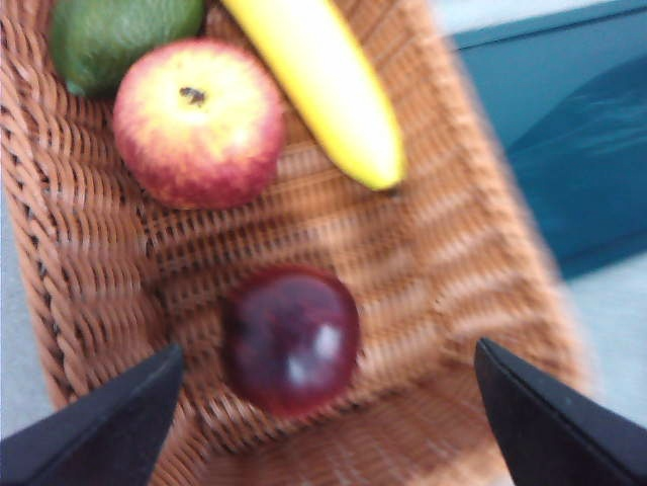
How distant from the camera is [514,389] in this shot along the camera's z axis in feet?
0.33

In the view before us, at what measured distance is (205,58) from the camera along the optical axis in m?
0.18

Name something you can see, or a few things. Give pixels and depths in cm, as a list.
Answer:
- apple (197, 122): 17.4 cm
- plum (291, 339): 17.1 cm
- banana (318, 86): 21.5 cm

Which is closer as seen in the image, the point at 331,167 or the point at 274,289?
the point at 274,289

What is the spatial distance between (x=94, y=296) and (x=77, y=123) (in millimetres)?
83

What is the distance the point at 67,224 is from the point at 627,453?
192mm

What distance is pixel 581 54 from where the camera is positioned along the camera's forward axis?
0.982ft

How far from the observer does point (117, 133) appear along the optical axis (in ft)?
0.60

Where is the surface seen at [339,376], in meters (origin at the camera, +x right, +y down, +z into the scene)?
(0.003, 0.049, 0.171)

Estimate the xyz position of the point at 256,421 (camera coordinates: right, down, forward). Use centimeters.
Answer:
(-3.6, 8.4, 21.9)

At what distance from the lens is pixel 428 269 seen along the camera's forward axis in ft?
0.78

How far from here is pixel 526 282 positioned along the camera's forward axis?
0.643 feet

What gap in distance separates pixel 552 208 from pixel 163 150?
0.707ft

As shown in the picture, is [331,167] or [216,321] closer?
[216,321]

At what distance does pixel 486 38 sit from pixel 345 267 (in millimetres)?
177

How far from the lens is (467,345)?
227mm

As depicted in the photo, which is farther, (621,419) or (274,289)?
(274,289)

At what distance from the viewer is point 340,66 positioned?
214mm
